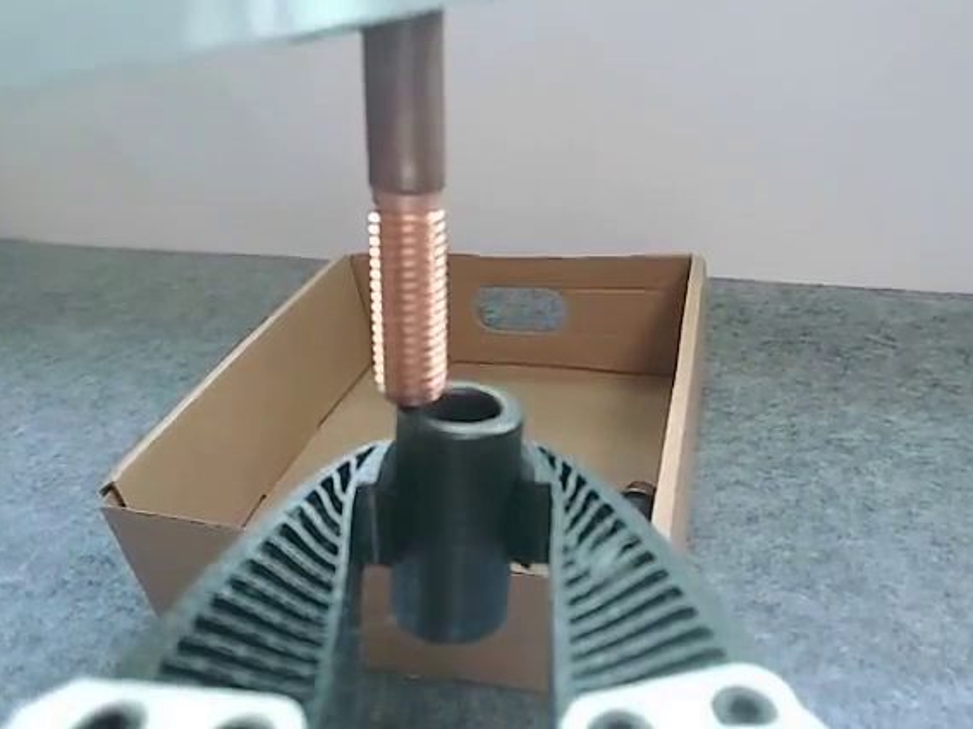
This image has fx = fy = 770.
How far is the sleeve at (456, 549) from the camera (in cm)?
11.9
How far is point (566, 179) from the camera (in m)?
0.47
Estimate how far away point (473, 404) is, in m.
0.12
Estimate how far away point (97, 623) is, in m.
0.30
